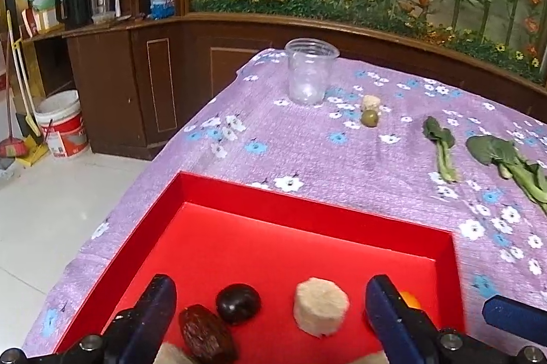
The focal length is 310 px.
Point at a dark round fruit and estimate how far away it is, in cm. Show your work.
Position in the image: (238, 301)
Opposite edges: (228, 285), (247, 321)
Span in pixels = sqrt((247 - 228)**2 + (321 - 285)**2) = 41 px
Actual span ~ 2.6 cm
Distance = focal length * actual span / span in pixels = 310 * 2.6 / 41 = 19.7 cm
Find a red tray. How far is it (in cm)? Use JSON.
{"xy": [312, 209], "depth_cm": 23.9}
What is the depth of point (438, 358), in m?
0.07
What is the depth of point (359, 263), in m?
0.23
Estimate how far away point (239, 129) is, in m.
0.37
